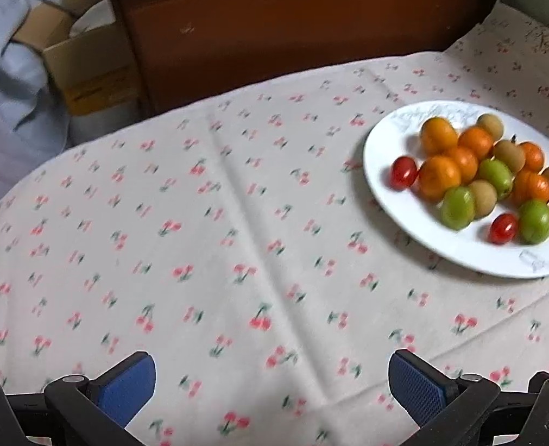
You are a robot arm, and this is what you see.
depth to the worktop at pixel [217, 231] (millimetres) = 300
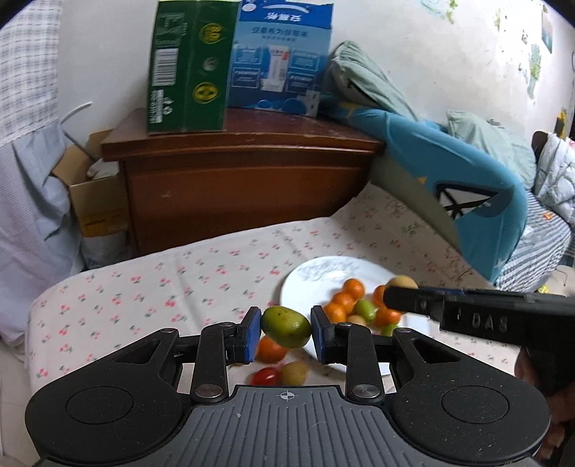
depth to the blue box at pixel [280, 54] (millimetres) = 506
